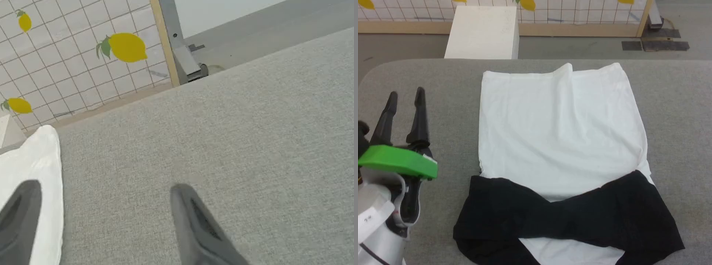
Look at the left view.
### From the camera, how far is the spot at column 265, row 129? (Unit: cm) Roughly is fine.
31 cm

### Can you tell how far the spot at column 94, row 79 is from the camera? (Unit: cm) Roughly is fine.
88 cm

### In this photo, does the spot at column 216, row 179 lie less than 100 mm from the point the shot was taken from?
nope

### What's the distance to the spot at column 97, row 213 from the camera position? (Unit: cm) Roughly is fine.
27 cm

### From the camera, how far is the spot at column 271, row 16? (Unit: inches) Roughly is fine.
43 in

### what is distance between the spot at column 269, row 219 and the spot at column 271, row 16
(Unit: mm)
969 mm

